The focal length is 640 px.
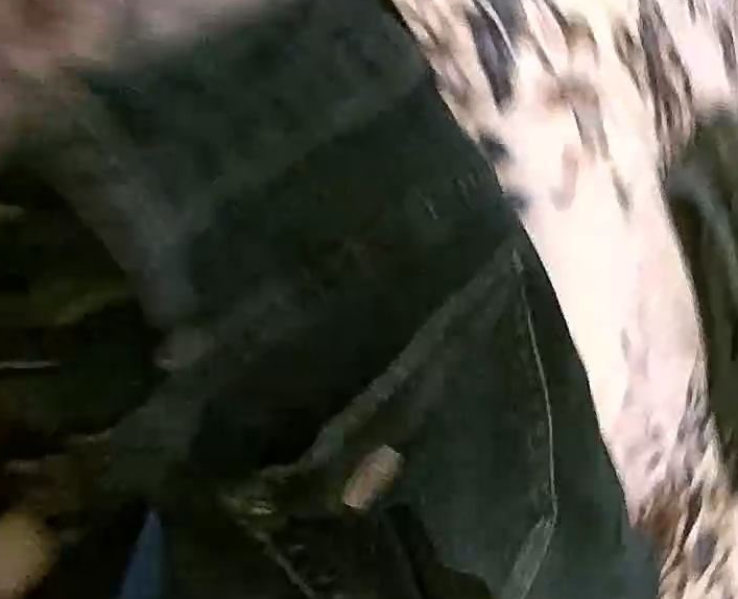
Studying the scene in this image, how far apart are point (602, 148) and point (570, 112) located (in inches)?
1.41

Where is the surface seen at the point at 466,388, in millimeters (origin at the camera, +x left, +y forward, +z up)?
(-28, 182, -25)

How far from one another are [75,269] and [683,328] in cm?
40.9

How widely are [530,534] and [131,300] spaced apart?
0.156 metres

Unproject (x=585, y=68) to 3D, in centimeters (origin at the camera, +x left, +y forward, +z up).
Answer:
(-13.6, 36.3, 14.2)

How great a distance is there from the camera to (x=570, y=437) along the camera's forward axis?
22.2 cm

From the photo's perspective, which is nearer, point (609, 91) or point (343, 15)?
point (343, 15)

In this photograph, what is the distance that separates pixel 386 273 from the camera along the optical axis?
16.4cm

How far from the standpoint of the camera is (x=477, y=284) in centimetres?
18.7

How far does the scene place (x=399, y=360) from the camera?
163 mm

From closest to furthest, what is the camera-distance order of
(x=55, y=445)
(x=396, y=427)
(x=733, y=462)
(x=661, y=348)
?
1. (x=55, y=445)
2. (x=396, y=427)
3. (x=661, y=348)
4. (x=733, y=462)

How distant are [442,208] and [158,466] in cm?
10.4

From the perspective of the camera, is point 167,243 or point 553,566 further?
point 553,566

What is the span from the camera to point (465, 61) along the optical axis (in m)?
0.273

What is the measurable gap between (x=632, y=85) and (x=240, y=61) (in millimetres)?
365

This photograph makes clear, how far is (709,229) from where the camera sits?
41.1cm

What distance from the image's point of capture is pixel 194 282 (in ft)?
0.428

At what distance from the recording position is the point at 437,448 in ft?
0.565

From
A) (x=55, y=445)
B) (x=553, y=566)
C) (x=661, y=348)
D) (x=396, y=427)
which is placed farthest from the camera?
(x=661, y=348)

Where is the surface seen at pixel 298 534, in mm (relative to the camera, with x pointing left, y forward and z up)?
(15, 140, -54)

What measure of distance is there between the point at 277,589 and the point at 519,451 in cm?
9.5

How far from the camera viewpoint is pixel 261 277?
14.1cm

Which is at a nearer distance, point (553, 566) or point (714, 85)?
point (553, 566)
